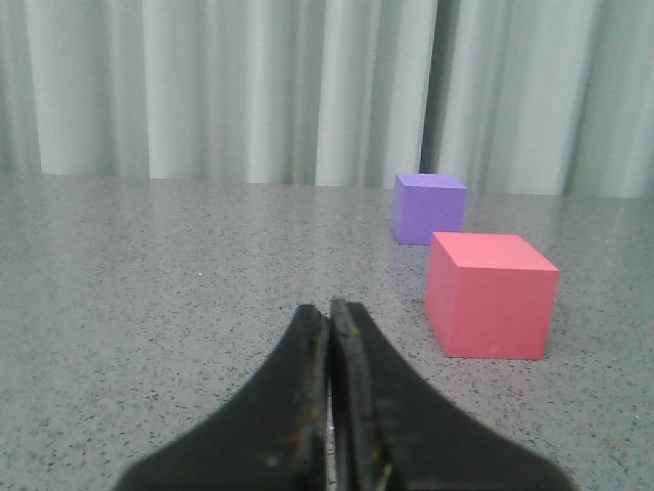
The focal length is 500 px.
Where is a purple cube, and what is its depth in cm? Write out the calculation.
Location: (427, 199)
Opposite edges: (427, 243), (431, 173)
Apparent span = √((431 - 427)² + (243 - 173)²) = 70 px
True span ≈ 7.2 cm
Depth = focal length × true span / apparent span = 500 × 7.2 / 70 = 51.4 cm
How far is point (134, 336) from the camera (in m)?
0.312
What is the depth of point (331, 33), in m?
0.627
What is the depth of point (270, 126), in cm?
67.0
